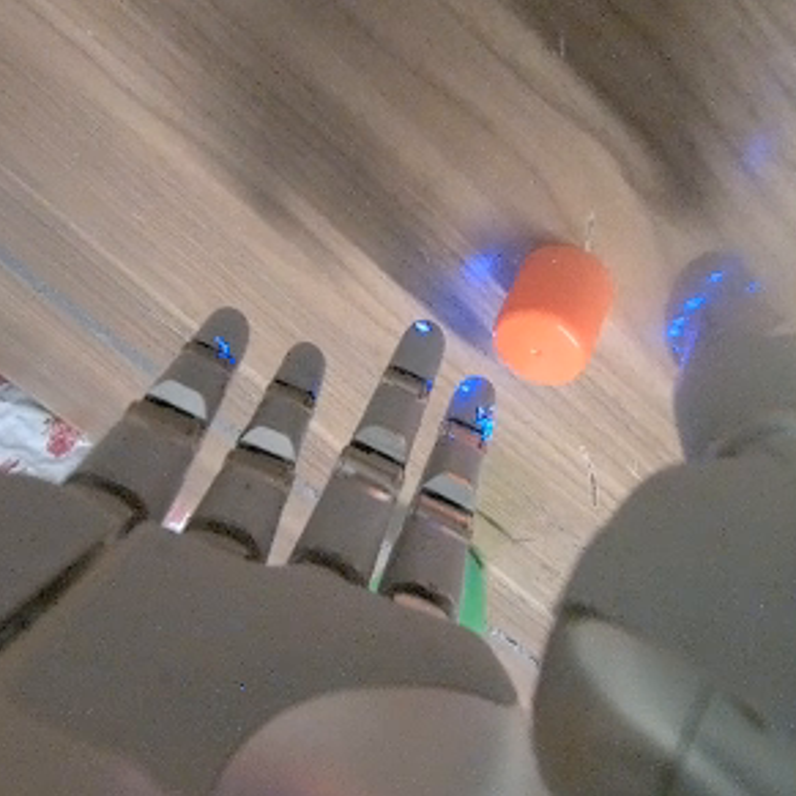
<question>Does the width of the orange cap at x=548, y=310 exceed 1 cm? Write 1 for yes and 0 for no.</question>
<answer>1</answer>
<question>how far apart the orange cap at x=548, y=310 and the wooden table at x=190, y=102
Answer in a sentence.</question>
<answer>The segment joining the orange cap at x=548, y=310 and the wooden table at x=190, y=102 has a length of 12.7 cm.</answer>
